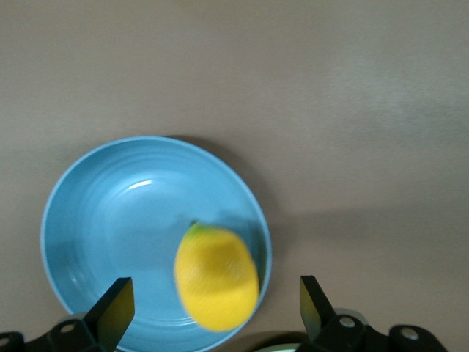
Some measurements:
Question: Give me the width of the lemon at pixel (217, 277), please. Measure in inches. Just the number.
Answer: 2.5

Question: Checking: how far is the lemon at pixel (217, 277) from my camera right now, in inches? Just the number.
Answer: 8.4

